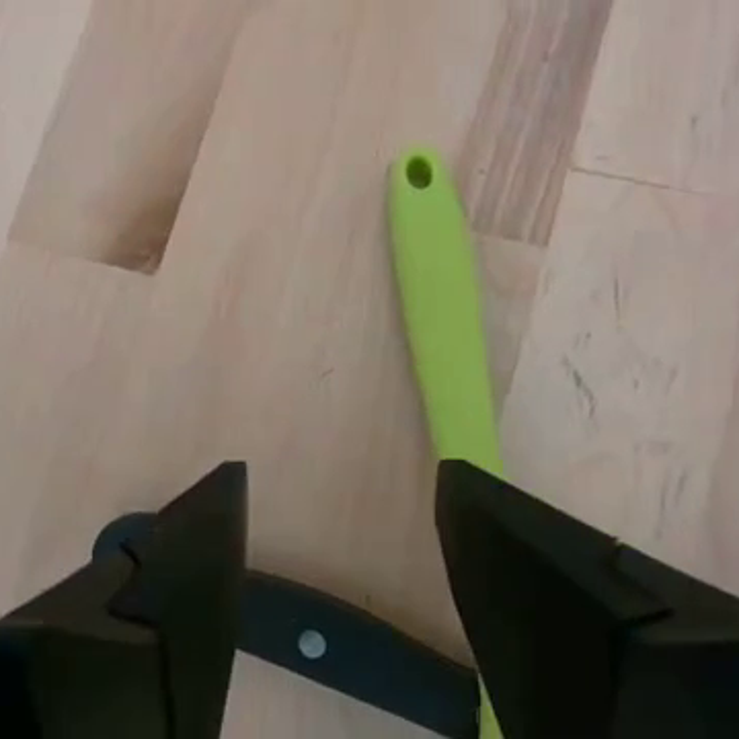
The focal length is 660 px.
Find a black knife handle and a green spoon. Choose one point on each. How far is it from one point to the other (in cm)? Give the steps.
Black knife handle: at (315, 641), depth ≈ 13.6 cm
Green spoon: at (446, 337), depth ≈ 14.3 cm
Gap across the image ≈ 7.0 cm
Depth gap = 14.3 − 13.6 = 0.7 cm
Distance = √(gap across the image² + depth gap²) = √(7.0² + 0.7²) = 7.0 cm
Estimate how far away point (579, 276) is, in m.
0.156
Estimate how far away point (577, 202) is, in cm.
15.9
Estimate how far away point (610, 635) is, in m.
0.059
